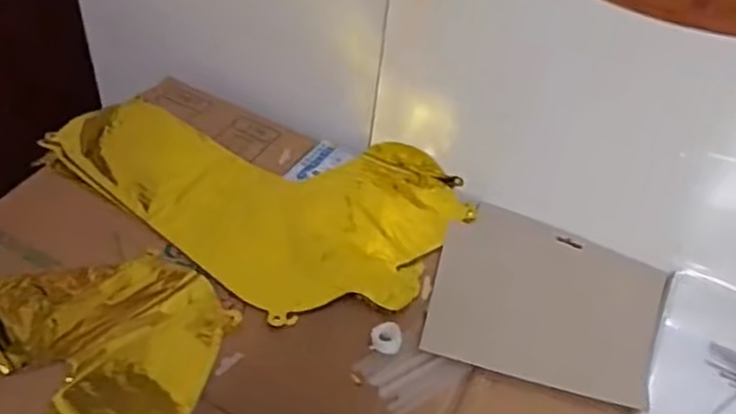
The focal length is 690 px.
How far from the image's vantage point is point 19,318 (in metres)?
0.578

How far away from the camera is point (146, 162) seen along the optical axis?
0.738 m

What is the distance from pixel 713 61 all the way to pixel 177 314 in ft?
1.707

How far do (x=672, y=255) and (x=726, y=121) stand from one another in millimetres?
141

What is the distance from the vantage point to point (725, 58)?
0.609m

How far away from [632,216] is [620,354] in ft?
0.502

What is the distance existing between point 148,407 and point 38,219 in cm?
24.6

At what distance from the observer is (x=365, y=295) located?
631mm

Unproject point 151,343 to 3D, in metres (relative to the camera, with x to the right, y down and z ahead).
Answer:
(-0.180, 0.113, 0.573)

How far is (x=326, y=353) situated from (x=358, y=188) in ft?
0.709

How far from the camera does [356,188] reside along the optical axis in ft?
2.441

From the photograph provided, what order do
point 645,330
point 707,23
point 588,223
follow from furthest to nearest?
point 588,223
point 645,330
point 707,23

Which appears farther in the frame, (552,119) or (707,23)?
(552,119)

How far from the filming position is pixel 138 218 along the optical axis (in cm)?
67.3

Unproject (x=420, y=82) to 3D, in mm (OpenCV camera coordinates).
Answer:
(52, -124, 692)

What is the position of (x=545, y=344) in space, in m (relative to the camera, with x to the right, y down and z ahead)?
(0.158, 0.122, 0.614)

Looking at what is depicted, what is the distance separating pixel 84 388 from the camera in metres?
0.543

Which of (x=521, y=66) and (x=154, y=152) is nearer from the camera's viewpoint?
(x=521, y=66)

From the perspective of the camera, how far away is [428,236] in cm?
69.4

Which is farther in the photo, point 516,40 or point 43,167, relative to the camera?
point 43,167

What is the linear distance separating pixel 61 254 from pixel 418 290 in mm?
340

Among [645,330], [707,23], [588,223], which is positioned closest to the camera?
[707,23]

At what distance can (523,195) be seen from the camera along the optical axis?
2.355ft
